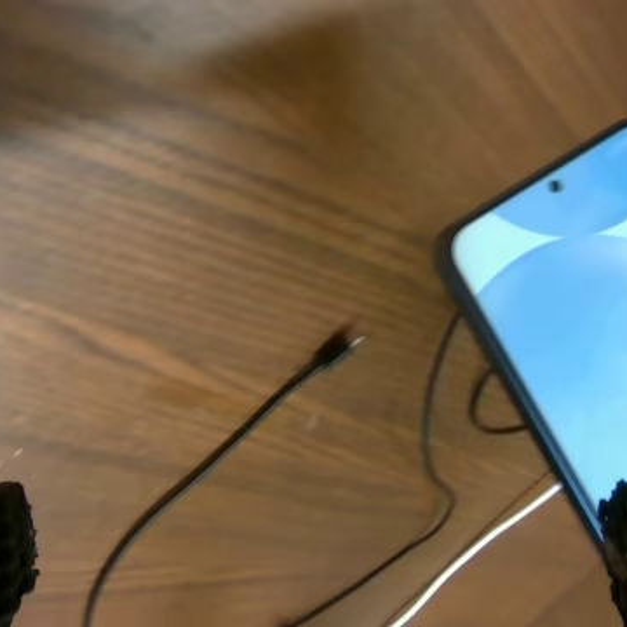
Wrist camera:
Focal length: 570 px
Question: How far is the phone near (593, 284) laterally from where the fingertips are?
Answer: 3.1 in to the right.

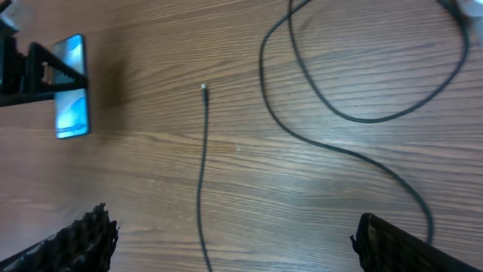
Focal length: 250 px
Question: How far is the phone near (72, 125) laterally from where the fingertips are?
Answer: 10.0 in to the left.

